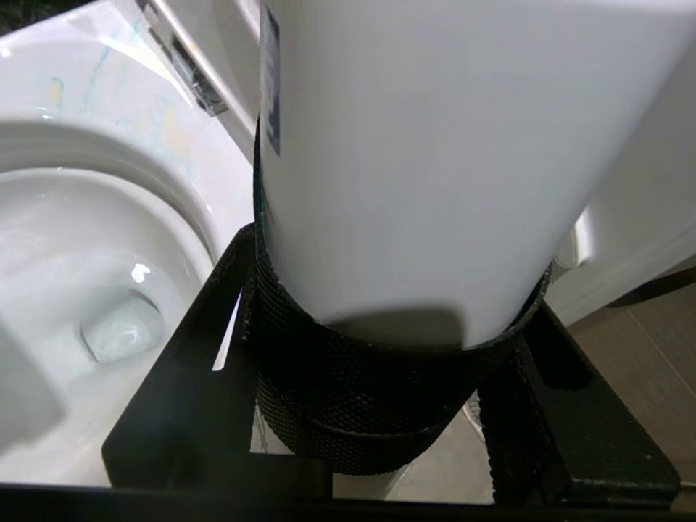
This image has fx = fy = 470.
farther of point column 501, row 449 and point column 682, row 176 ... point column 682, row 176
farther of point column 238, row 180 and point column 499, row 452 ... point column 238, row 180
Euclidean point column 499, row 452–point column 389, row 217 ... 5.9 cm
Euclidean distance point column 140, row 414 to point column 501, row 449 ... 6.8 cm
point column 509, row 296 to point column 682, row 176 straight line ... 10.6 cm
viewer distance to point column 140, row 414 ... 7.3 cm
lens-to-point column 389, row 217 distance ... 6.3 cm
